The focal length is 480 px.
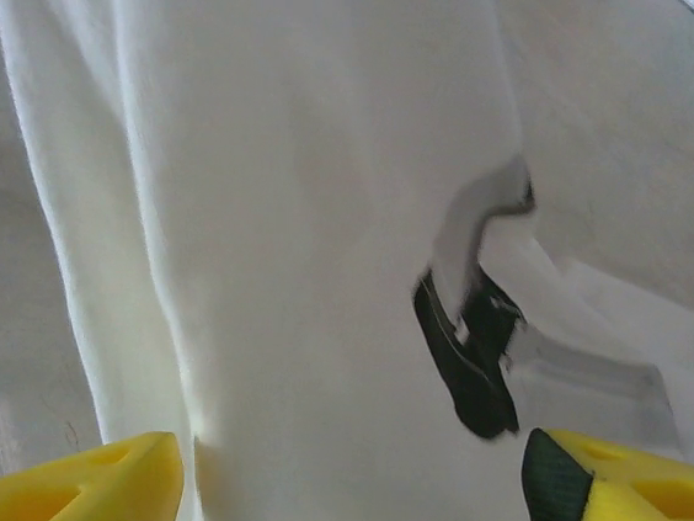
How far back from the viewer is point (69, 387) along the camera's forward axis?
251 millimetres

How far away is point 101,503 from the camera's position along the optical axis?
66 mm

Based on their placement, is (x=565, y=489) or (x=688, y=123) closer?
(x=565, y=489)

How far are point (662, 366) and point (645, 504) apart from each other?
0.907ft

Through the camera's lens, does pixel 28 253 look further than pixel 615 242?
No

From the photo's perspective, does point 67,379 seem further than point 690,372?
No

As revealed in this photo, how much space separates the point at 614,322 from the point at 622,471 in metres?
0.264

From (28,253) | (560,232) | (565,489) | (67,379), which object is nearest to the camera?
(565,489)

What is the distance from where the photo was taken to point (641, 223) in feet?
1.124

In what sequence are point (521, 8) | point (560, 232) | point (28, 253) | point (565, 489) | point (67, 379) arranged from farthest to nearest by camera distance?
point (521, 8)
point (560, 232)
point (28, 253)
point (67, 379)
point (565, 489)

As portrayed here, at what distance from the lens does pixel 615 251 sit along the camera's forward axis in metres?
0.329

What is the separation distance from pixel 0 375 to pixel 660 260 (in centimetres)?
40.9

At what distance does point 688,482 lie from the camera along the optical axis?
6.9cm

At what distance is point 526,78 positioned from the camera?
402mm

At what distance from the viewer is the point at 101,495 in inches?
2.63

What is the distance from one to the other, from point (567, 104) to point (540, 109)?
0.084 ft

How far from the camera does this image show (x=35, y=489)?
0.070 metres

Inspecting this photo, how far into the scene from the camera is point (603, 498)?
0.066 metres

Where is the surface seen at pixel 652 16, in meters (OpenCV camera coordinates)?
(0.290, -0.231, 0.461)

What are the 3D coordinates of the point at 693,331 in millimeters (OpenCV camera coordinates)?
(221, 46, 305)

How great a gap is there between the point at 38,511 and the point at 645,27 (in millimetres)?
560

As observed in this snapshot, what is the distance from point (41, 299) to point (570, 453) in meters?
0.286

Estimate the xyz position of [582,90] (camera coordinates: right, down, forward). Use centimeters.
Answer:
(19.5, -14.1, 40.2)
